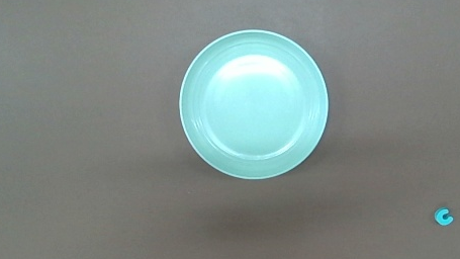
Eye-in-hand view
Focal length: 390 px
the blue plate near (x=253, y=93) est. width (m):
0.197
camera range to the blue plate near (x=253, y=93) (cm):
53.5
